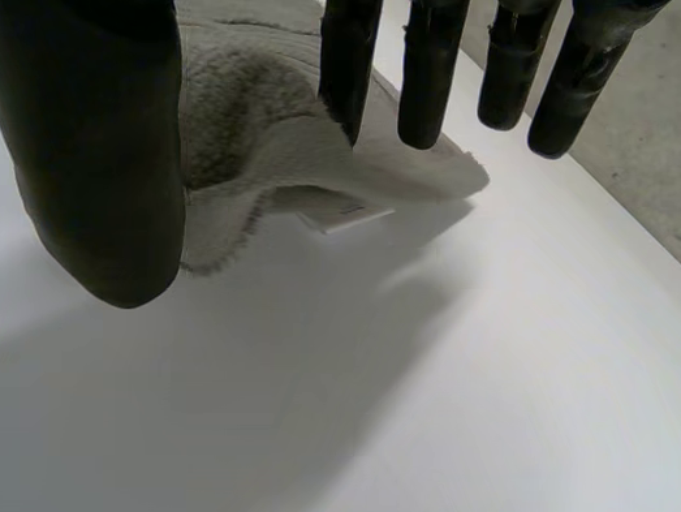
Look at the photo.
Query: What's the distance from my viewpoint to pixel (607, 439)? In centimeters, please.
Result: That's 25.1 centimeters.
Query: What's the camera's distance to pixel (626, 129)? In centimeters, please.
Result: The depth is 55.6 centimeters.
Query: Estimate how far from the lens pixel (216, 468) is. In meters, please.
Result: Around 0.165 meters.
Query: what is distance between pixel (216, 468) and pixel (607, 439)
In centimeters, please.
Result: Roughly 19.5 centimeters in a straight line.
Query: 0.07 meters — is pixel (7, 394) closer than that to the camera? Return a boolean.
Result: False
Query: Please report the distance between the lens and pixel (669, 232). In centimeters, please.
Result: 55.7 centimeters or so.
